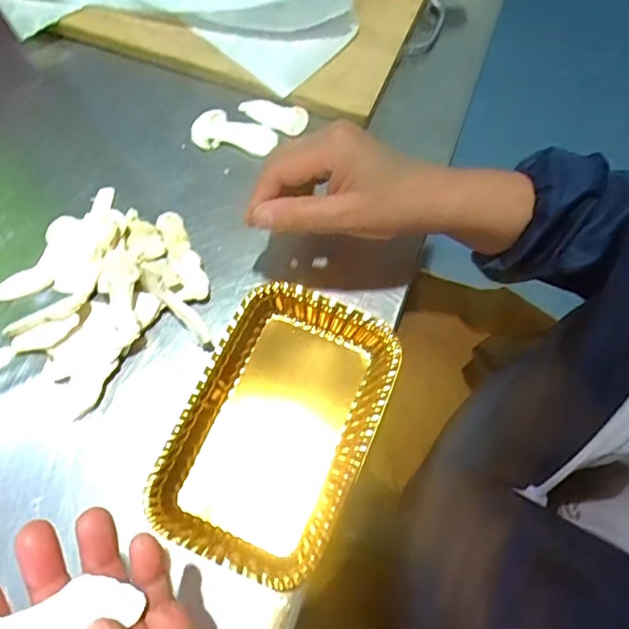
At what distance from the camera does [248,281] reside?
43.9cm

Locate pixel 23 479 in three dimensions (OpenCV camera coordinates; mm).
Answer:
(-203, 115, 384)

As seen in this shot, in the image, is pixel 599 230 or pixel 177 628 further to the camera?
pixel 599 230

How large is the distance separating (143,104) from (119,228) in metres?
0.16

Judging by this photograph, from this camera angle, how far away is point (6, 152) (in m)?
0.49

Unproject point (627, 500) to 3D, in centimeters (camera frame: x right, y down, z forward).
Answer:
(11.0, 6.6, 19.3)

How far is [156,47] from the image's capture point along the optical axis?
0.53 metres

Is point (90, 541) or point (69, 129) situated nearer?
point (90, 541)

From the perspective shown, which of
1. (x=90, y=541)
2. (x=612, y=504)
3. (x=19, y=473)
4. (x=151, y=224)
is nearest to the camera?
(x=612, y=504)

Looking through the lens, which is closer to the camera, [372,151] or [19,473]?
[372,151]

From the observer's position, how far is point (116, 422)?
398 millimetres

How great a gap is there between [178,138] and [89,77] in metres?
0.12

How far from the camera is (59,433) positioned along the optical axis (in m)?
0.39

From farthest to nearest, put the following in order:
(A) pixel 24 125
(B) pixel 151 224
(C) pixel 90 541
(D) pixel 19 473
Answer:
(A) pixel 24 125
(B) pixel 151 224
(D) pixel 19 473
(C) pixel 90 541

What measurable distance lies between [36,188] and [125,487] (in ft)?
0.88

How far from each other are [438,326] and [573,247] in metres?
0.16

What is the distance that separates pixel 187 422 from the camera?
0.38 m

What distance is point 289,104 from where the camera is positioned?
1.689ft

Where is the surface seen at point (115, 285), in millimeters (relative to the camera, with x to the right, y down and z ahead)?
(-147, -21, 406)

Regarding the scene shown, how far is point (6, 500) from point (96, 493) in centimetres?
5.9

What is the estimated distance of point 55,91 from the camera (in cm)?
51.6

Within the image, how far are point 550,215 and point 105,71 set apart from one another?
0.43 metres

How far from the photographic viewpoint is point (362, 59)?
571mm
